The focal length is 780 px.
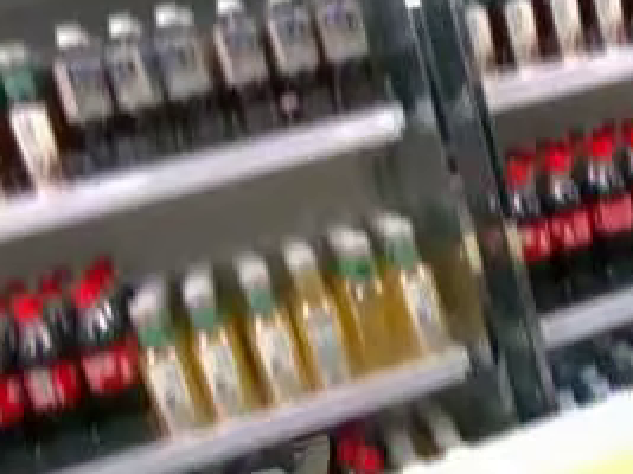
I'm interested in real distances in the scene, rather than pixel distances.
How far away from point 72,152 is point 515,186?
610 mm

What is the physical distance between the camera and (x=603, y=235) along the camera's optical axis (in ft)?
3.78

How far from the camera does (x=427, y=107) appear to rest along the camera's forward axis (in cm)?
100.9

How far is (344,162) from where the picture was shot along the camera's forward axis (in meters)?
1.40

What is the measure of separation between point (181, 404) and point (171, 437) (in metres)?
0.05

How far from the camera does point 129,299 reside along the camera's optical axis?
113.1cm

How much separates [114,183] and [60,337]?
0.21 meters

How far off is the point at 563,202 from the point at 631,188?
119mm

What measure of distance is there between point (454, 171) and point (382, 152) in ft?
1.09

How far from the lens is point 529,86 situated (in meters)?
1.10

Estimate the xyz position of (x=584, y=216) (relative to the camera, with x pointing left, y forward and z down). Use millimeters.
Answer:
(-407, 1142, -31)

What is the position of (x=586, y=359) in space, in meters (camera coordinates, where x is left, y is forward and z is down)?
(-0.475, 1.315, 0.214)

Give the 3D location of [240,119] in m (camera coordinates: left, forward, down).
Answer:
(0.100, 1.125, -0.162)

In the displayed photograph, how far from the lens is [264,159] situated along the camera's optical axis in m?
1.08

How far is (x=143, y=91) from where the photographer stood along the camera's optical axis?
42.98 inches

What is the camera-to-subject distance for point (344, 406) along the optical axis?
108.6 centimetres

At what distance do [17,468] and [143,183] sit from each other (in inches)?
15.98

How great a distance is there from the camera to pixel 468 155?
3.290ft
